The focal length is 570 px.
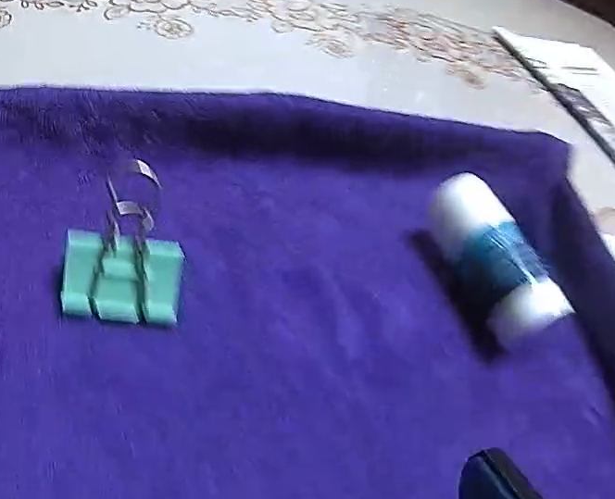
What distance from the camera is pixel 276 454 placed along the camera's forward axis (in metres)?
0.182

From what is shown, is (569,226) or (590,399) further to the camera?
(569,226)

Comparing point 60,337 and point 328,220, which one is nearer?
point 60,337

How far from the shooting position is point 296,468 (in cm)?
18.1

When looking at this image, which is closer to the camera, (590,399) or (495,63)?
(590,399)

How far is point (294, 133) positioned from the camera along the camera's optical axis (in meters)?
0.260

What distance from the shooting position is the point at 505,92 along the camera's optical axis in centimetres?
42.2

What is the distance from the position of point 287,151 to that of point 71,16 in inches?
7.08

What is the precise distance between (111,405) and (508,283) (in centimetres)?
16.3

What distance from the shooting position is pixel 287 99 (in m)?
0.254

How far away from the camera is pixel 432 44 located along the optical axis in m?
0.433

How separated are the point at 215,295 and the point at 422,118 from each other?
0.143 m

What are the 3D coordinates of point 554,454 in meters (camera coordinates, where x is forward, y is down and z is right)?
(0.219, 0.085, 0.109)

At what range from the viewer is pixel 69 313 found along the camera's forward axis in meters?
0.189

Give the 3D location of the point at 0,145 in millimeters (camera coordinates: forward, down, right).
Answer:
(207, -45, -124)

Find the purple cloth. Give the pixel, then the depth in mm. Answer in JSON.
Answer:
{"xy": [232, 435], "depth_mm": 181}

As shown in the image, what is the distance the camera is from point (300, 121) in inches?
10.14

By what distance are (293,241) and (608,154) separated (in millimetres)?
325
